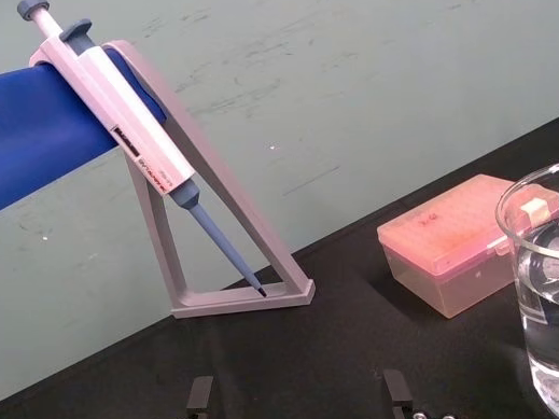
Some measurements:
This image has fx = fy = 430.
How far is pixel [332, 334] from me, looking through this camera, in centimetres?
Looks like 34.4 cm.

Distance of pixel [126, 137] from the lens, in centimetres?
Its depth is about 26.3 cm.

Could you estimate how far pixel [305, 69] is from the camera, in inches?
26.4 in from the camera.

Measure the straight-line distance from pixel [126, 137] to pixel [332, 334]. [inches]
Roughly 8.5 in in a straight line.

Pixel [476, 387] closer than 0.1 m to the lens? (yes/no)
No

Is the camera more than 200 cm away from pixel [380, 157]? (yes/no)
No

